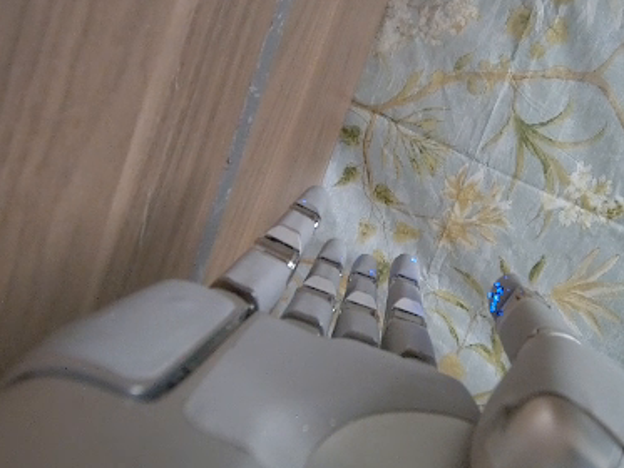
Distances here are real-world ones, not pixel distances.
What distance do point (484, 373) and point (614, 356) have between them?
0.587 feet

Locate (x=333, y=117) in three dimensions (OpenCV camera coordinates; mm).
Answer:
(29, -121, 433)

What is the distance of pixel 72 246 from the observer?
163 millimetres

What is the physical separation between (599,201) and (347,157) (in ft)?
1.070

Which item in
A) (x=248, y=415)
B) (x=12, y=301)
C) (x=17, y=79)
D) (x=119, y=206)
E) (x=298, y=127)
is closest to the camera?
(x=248, y=415)

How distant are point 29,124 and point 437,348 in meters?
0.495

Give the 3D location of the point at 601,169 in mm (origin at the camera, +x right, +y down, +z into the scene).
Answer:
(352, -74, 397)

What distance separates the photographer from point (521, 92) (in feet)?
1.364

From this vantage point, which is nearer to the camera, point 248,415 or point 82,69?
point 248,415

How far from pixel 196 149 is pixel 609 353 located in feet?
1.808

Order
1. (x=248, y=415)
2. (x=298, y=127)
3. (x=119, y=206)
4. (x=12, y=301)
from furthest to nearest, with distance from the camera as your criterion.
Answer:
(x=298, y=127) > (x=119, y=206) > (x=12, y=301) > (x=248, y=415)

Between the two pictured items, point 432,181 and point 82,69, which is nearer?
point 82,69

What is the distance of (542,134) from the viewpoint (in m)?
0.413

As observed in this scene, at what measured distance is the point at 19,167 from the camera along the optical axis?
133 mm

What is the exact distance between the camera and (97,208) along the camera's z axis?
16.7 cm

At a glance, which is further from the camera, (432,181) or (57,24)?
(432,181)

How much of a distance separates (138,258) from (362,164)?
0.347 metres

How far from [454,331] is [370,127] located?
0.285 metres

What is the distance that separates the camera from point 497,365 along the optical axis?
0.487m

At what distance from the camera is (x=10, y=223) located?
0.450 ft

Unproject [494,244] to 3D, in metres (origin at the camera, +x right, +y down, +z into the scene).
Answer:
(0.242, 0.013, 0.454)

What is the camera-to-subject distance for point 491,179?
0.442 meters

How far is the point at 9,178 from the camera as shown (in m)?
0.131
